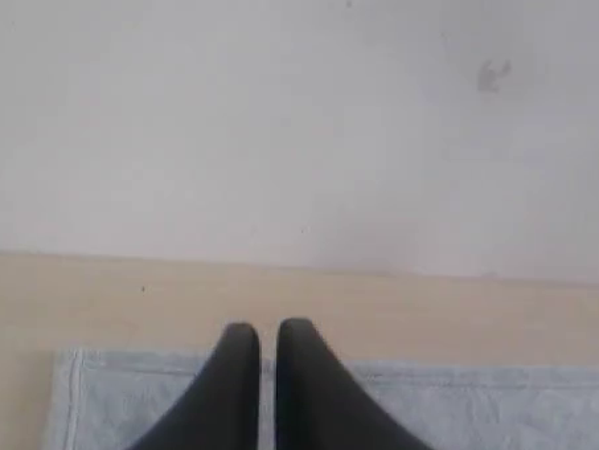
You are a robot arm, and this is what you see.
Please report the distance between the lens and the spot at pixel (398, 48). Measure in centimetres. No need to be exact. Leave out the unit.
59
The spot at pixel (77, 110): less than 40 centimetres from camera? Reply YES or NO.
NO
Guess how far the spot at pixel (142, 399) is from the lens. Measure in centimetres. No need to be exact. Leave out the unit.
53
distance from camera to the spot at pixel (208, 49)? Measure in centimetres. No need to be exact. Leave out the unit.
56
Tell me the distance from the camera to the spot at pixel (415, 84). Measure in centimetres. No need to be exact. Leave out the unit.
61
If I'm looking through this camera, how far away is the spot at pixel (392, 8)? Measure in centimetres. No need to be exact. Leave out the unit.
56
